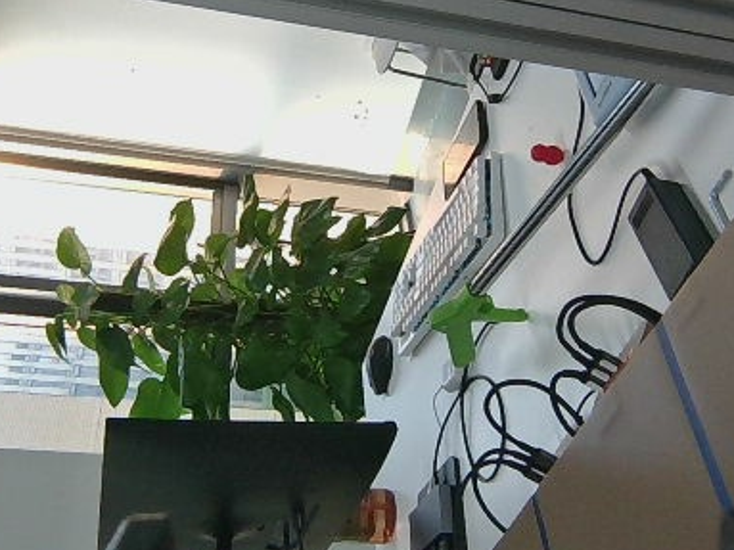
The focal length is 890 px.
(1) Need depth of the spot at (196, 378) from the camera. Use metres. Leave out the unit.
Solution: 3.009
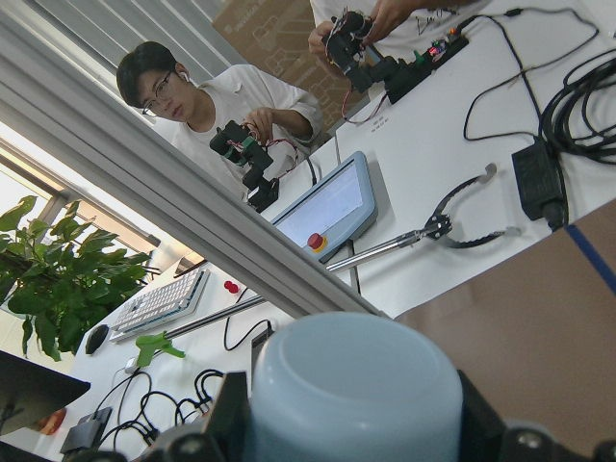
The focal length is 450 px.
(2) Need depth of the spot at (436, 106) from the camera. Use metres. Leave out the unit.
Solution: 0.888
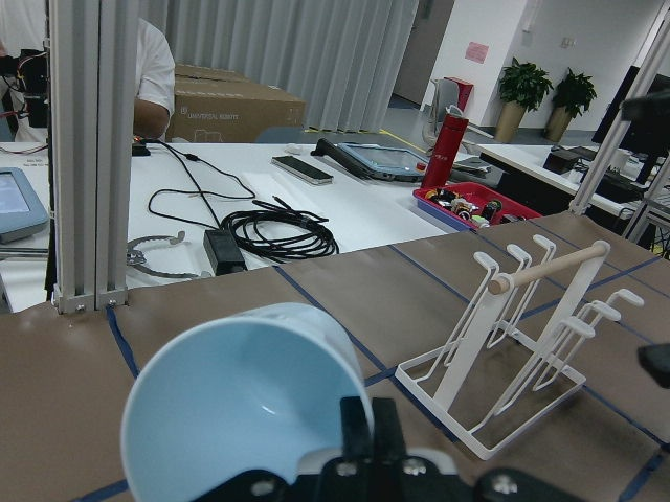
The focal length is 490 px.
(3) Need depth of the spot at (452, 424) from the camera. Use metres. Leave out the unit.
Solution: 0.496
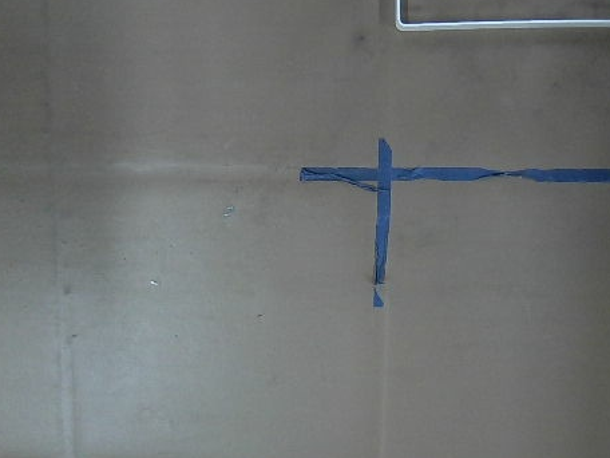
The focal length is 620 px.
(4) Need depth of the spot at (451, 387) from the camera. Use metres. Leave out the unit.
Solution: 0.485
